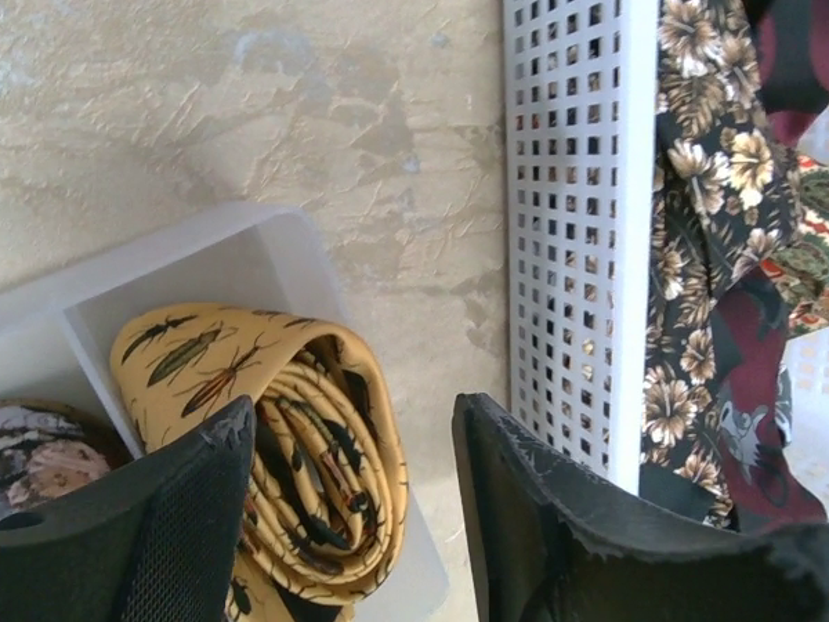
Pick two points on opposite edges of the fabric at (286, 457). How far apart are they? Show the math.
Actual size ≈ 11.1 cm
Edge pixels: (211, 304), (357, 599)
Apparent size = √((357 − 211)² + (599 − 304)²) = 329 px
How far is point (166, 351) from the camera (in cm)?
18.0
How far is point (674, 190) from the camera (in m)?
0.238
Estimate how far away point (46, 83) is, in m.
0.184
